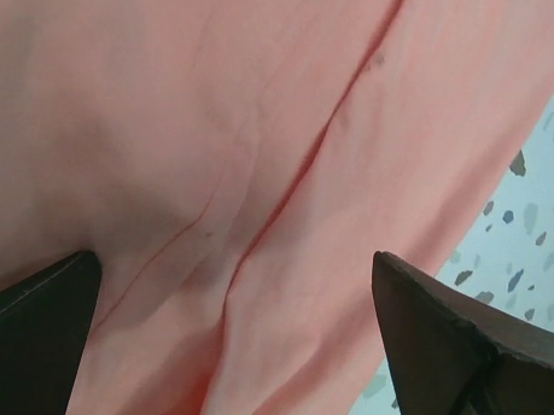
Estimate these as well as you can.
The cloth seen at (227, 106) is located 0.05 metres from the end effector's fingertips.
